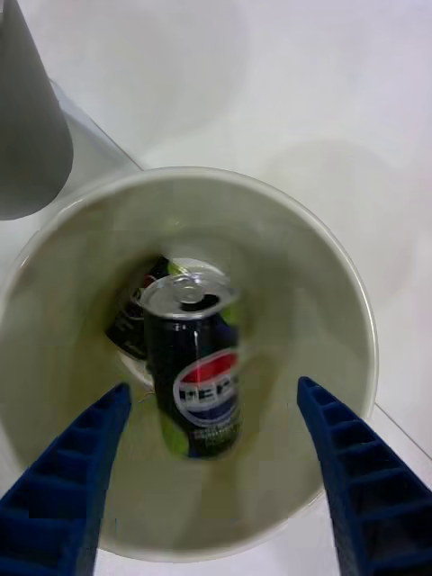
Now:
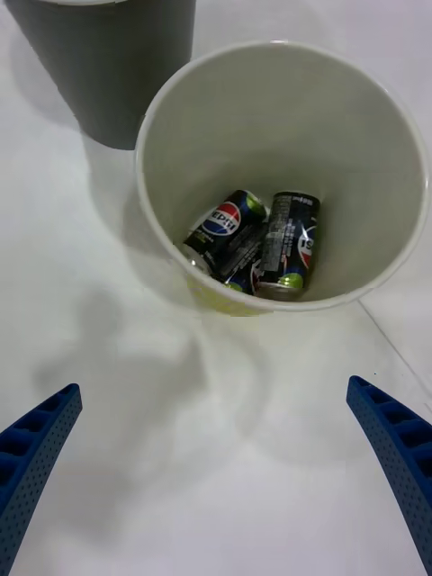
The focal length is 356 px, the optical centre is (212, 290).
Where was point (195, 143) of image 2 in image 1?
[83, 275]
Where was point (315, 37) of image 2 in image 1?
[221, 7]
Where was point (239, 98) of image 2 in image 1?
[123, 222]
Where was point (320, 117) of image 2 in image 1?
[235, 220]
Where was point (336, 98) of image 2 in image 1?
[249, 211]
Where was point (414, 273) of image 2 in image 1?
[369, 298]
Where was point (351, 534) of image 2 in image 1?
[332, 563]
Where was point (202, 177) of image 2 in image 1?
[109, 276]
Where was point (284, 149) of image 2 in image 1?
[201, 233]
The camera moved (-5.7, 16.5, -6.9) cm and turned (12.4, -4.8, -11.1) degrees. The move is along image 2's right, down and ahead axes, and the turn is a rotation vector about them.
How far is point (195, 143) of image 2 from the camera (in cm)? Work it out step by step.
Match in image 1: (83, 275)
Lens distortion: small
Without the rotation = (83, 275) rotated by (-12.4, 4.8, 11.1) degrees = (113, 330)
Parallax in y = 330 - 143 = 187 px
Pixels from centre = 330 - 290 = 40 px
Depth = (focal length * move down - pixels from centre * move ahead) / parallax = (356 * 16.5 - 40 * (-6.9)) / 187 = (5874 - (-276)) / 187 = 6150 / 187 = 32.9 cm
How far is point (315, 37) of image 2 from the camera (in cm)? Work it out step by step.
Match in image 1: (221, 7)
Lens distortion: too large to triangulate
Estimated depth: about 54.7 cm
